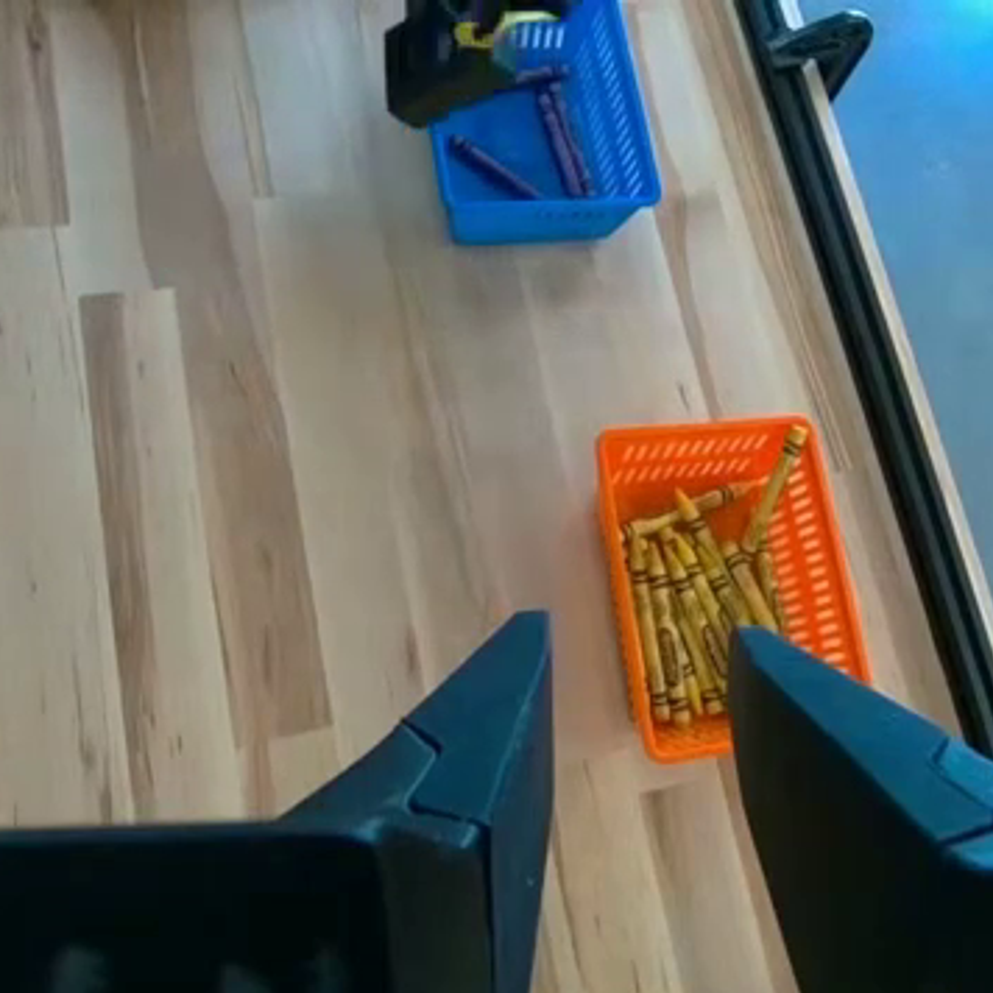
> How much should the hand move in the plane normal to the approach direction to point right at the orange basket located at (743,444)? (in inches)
Right 2.9 inches and down 2.9 inches
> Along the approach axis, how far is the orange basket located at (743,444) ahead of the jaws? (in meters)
0.335 meters
